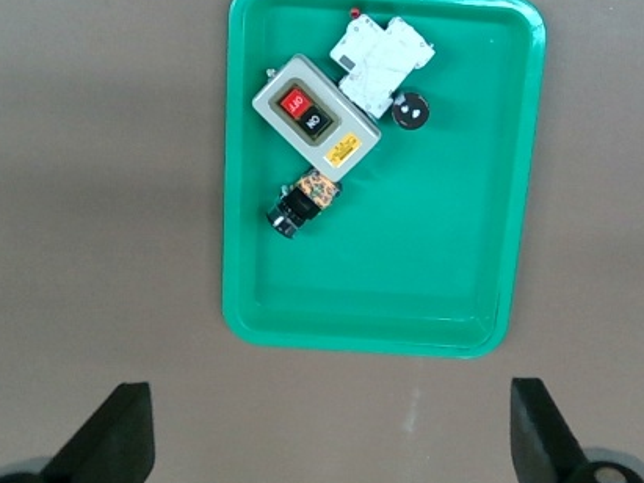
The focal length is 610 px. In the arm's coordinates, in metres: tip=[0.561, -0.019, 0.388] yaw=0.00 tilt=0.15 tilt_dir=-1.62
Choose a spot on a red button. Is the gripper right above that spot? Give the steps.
Red button: pixel (296, 101)
Where the gripper would land: (363, 137)
Error right in the image ≈ -0.052 m
Error up in the image ≈ 0.032 m
Image right, in the arm's axes = (cos(yaw), sin(yaw)) = (cos(0.00), sin(0.00)) = (1.000, 0.000)
Image up, in the arm's axes = (-sin(yaw), cos(yaw)) = (0.000, 1.000)
Move = error right × image right + error up × image up = -0.052 × (1.000, 0.000) + 0.032 × (0.000, 1.000) = (-0.052, 0.032) m
Goal = tip + move = (0.561, -0.019) + (-0.052, 0.032) = (0.509, 0.013) m
Length of the move = √((-0.052)² + 0.032²) = 0.061 m
Lined up (within 0.02 m)? 0.061 ≥ 0.02, so no
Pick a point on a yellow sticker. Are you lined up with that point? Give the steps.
Yellow sticker: pixel (342, 151)
Where the gripper would land: (363, 137)
Error right in the image ≈ -0.017 m
Error up in the image ≈ -0.010 m
Image right, in the arm's axes = (cos(yaw), sin(yaw)) = (cos(0.00), sin(0.00)) = (1.000, 0.000)
Image up, in the arm's axes = (-sin(yaw), cos(yaw)) = (0.000, 1.000)
Move = error right × image right + error up × image up = -0.017 × (1.000, 0.000) + (-0.010) × (0.000, 1.000) = (-0.017, -0.010) m
Goal = tip + move = (0.561, -0.019) + (-0.017, -0.010) = (0.544, -0.029) m
Length of the move = √((-0.017)² + (-0.010)²) = 0.01972 m
Lined up (within 0.02 m)? 0.01972 < 0.02, so yes
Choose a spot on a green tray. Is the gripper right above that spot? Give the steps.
Green tray: pixel (401, 268)
Where the gripper would land: (363, 137)
Error right in the image ≈ 0.033 m
Error up in the image ≈ -0.137 m
Image right, in the arm's axes = (cos(yaw), sin(yaw)) = (cos(0.00), sin(0.00)) = (1.000, 0.000)
Image up, in the arm's axes = (-sin(yaw), cos(yaw)) = (0.000, 1.000)
Move = error right × image right + error up × image up = 0.033 × (1.000, 0.000) + (-0.137) × (0.000, 1.000) = (0.033, -0.137) m
Goal = tip + move = (0.561, -0.019) + (0.033, -0.137) = (0.594, -0.156) m
Length of the move = √(0.033² + (-0.137)²) = 0.141 m
Lined up (within 0.02 m)? 0.141 ≥ 0.02, so no
